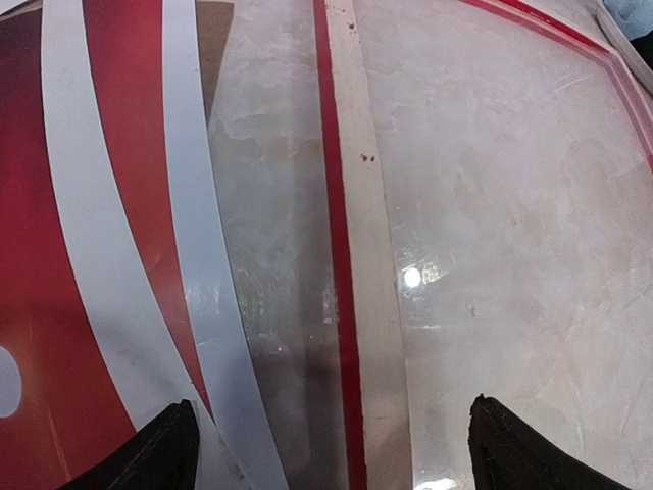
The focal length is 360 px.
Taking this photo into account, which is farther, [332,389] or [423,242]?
[423,242]

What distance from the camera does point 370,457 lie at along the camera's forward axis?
96mm

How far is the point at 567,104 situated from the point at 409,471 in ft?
0.857

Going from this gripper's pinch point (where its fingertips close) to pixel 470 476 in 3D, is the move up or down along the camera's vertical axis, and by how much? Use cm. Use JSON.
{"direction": "down", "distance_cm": 4.4}

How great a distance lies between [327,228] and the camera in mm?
136

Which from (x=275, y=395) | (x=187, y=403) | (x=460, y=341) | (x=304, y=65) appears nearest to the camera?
(x=187, y=403)

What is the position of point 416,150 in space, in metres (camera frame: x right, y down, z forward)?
(0.041, -0.044, 0.158)

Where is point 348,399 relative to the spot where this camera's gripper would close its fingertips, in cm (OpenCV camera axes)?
(0.6, 0.3, 2.3)

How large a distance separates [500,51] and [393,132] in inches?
5.29

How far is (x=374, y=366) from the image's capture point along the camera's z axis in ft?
0.344

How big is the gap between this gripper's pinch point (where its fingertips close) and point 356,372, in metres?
0.018

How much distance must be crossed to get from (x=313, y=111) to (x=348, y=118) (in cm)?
2.8

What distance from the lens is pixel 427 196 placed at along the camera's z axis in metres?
0.152

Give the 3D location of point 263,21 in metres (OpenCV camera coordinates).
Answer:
(-0.033, -0.117, 0.162)

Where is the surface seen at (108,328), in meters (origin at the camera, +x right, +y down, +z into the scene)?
(-0.071, 0.027, 0.101)

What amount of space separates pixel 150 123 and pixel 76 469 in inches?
5.16

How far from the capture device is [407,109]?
165 mm

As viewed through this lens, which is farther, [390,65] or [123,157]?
[390,65]

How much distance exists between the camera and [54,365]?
9.2cm

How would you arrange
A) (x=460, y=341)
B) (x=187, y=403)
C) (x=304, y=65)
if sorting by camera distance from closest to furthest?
(x=187, y=403) → (x=460, y=341) → (x=304, y=65)

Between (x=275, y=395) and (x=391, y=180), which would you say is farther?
(x=391, y=180)

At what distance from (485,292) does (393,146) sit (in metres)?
0.076

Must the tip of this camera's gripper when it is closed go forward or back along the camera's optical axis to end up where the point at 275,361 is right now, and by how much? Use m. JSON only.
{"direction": "forward", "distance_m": 0.022}

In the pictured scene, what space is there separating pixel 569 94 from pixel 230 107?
0.250 meters

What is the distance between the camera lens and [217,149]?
13.4cm

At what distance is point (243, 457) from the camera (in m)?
0.099

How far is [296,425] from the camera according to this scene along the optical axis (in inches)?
4.38
